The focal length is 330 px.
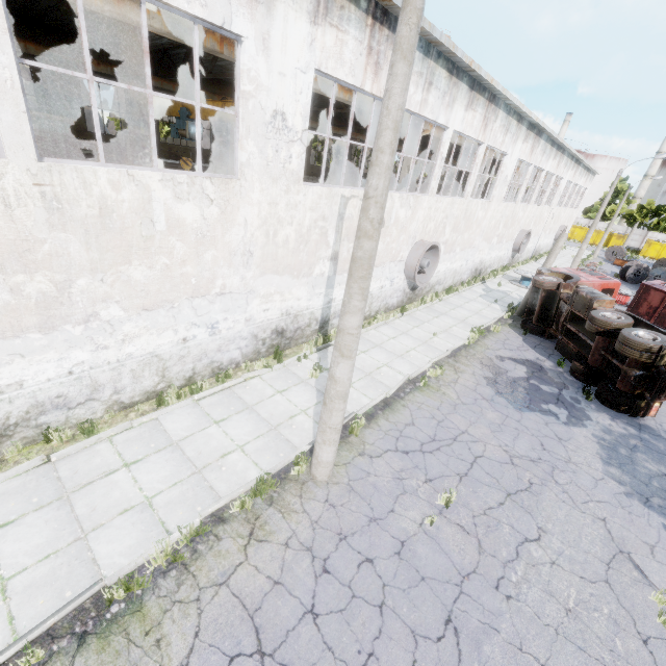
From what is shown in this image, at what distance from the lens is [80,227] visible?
6004 mm

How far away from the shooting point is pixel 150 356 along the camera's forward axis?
26.4 feet

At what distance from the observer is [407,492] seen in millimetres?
7270

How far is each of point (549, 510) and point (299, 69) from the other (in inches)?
457

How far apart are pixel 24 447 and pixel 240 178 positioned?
24.2 feet

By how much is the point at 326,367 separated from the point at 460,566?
6.46 metres

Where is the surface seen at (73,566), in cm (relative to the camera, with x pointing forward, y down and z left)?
(514, 361, 401)

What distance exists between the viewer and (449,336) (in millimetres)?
14875

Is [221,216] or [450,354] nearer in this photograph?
[221,216]

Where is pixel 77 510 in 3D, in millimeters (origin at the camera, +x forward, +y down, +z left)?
(5887, 3137, 4516)

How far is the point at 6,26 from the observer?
4.51 metres

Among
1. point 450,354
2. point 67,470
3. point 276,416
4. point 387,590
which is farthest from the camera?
point 450,354

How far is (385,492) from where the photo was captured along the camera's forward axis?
7.18 m

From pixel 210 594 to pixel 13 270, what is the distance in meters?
6.16

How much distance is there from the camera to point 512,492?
7711 millimetres

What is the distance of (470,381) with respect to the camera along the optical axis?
11781mm

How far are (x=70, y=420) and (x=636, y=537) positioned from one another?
12509 mm

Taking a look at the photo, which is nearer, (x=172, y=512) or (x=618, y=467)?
(x=172, y=512)

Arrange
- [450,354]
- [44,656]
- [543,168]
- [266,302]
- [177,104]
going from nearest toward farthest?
[44,656]
[266,302]
[450,354]
[177,104]
[543,168]

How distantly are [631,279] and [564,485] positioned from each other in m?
34.3

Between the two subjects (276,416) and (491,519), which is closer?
(491,519)

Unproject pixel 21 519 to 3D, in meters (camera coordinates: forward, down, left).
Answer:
(5.62, 3.15, 5.26)

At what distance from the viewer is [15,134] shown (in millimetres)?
4965
